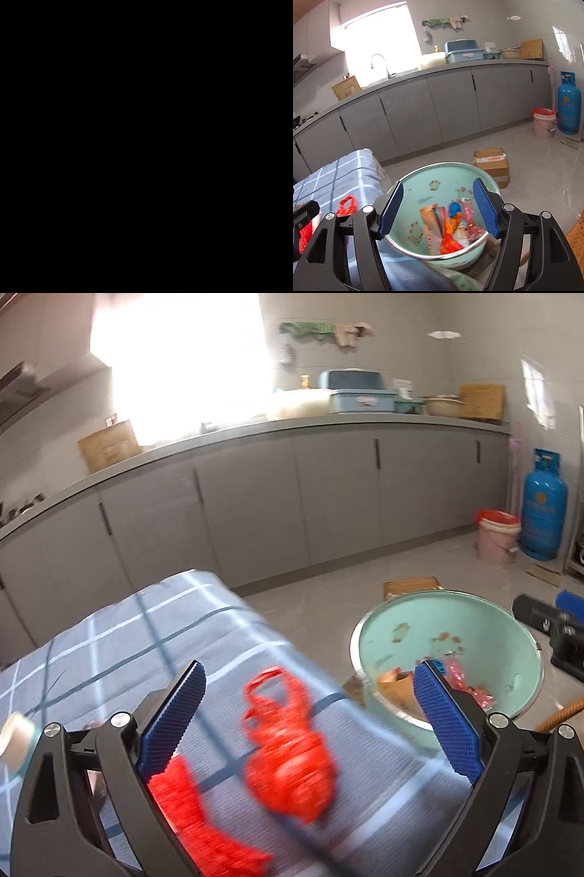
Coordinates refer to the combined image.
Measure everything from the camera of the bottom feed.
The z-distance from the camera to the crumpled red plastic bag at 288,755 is 14.7 centimetres.
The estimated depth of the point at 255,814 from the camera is 14.4 centimetres.
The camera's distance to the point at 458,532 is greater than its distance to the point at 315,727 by 134.7 centimetres.
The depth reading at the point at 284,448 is 105.0 centimetres.
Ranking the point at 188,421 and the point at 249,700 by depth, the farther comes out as the point at 188,421.
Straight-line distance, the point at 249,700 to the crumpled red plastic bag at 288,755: 8.3 centimetres.
